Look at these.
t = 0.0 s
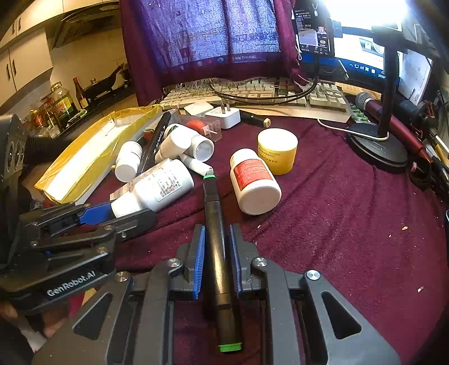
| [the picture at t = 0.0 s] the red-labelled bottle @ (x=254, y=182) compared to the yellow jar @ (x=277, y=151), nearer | The red-labelled bottle |
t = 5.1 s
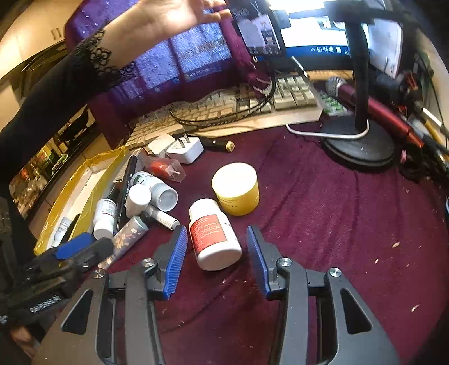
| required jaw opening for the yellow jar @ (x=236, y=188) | 3.6 cm |
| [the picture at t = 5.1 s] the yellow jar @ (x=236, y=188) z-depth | 14.0 cm |
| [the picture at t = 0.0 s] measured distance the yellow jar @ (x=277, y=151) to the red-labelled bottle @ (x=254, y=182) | 4.8 cm |
